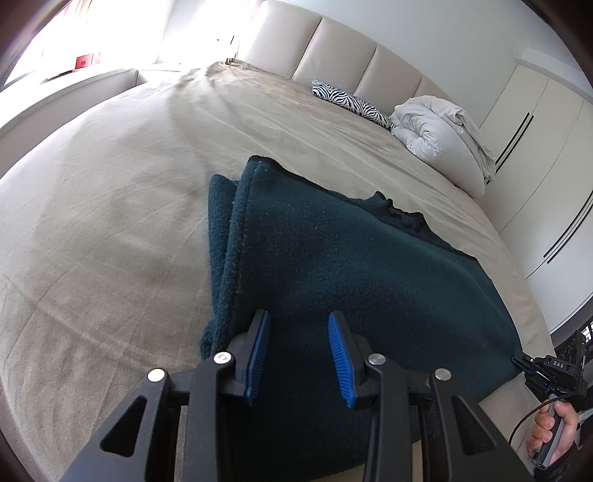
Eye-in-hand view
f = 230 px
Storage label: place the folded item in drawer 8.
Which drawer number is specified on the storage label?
Drawer 8

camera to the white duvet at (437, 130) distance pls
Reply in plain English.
The scene depth at the white duvet at (437, 130) is 87.3 cm.

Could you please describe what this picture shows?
A wide-angle view of a bedroom shows a folded dark teal fabric item lying on a beige-covered bed, with black and blue gripper fingers in the foreground and part of another handheld device visible at the right.

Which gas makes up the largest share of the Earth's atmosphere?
Nitrogen

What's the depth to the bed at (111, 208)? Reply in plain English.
The estimated depth of the bed at (111, 208) from the camera is 13.0 cm.

